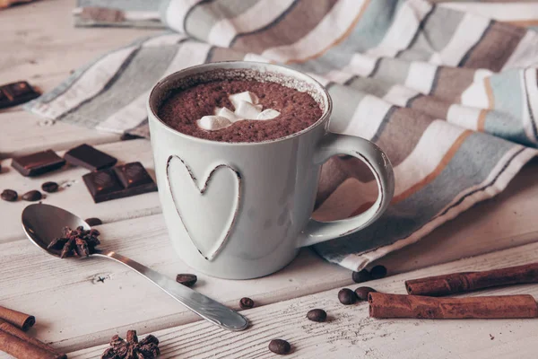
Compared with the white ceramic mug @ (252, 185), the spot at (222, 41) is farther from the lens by 25.1 cm.
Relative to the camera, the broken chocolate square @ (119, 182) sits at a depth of 53.1 cm.
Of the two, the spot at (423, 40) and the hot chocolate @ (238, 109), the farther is the spot at (423, 40).
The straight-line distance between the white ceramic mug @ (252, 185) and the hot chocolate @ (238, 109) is 4.9 cm.
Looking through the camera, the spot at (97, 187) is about 52.3 cm away.
